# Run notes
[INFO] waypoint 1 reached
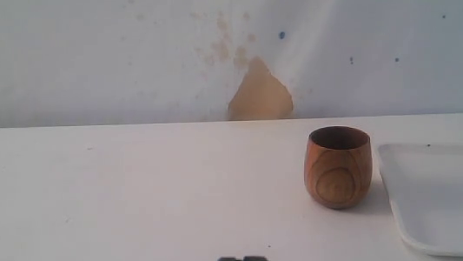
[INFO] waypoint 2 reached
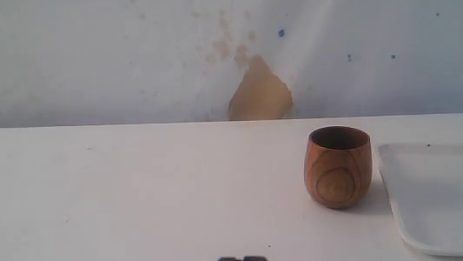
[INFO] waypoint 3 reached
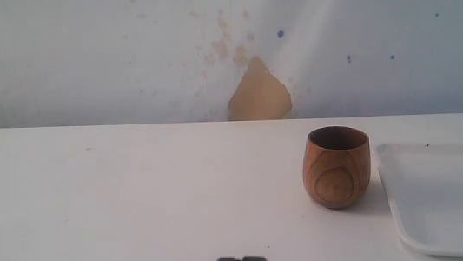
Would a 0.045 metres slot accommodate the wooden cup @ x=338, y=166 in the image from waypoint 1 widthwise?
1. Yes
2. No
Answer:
2
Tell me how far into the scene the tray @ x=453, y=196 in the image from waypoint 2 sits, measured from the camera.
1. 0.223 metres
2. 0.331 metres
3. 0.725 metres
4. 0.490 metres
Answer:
4
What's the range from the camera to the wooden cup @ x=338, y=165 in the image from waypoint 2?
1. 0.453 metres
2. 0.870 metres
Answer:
1
